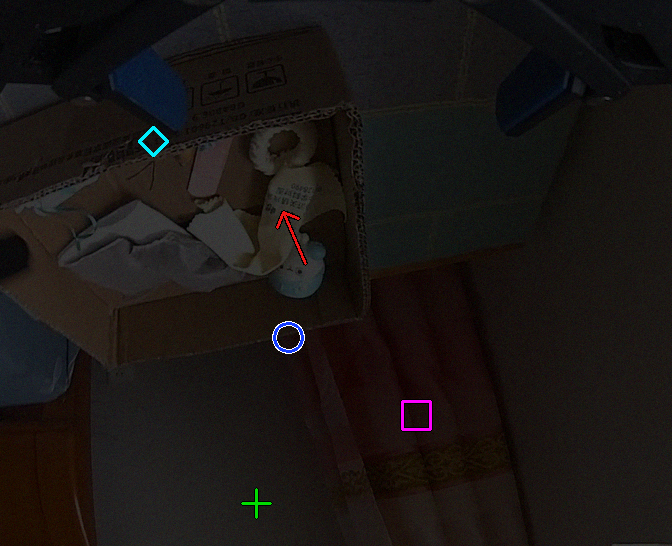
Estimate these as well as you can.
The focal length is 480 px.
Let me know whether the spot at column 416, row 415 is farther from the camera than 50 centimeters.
yes
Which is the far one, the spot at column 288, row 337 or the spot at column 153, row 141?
the spot at column 288, row 337
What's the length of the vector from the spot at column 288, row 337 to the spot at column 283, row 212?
69.7 centimeters
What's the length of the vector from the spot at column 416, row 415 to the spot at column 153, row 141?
63.6 centimeters
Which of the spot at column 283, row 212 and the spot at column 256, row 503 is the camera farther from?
the spot at column 256, row 503
